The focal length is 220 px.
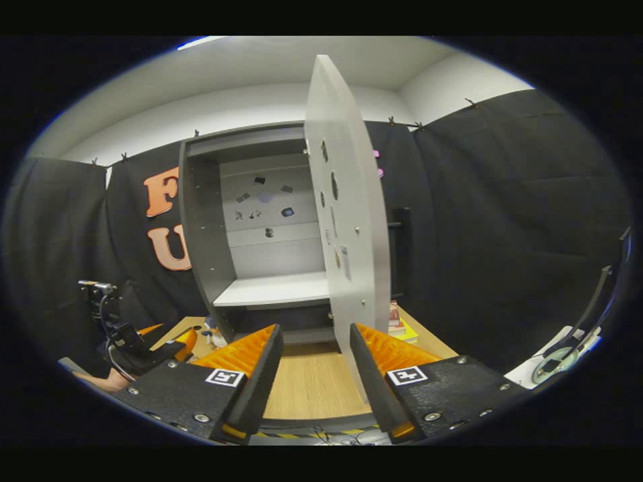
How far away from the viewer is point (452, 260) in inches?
43.20

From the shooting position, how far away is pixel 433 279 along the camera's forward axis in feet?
3.983

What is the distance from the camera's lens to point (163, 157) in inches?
36.30

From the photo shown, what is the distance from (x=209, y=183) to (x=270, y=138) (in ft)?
1.031

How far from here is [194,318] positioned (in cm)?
102.8

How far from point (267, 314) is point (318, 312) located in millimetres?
244

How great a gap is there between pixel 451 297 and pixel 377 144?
3.774 ft

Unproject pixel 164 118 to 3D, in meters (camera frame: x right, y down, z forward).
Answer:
(-1.278, -1.169, 1.111)

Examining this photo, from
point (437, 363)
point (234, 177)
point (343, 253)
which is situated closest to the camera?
point (437, 363)

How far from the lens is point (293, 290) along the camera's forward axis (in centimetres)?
70.4

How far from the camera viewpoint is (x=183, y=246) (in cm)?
99.3

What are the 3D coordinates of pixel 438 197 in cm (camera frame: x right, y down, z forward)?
(71.7, -30.7, 114.3)

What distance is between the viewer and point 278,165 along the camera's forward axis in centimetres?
84.5

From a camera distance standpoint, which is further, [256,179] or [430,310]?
[430,310]

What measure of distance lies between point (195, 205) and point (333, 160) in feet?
1.728

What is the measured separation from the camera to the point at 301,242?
907 millimetres

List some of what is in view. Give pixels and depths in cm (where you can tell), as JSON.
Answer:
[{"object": "door", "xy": [352, 221], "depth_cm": 21.3}, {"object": "black handle", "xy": [402, 248]}]

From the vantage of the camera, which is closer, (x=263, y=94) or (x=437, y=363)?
(x=437, y=363)
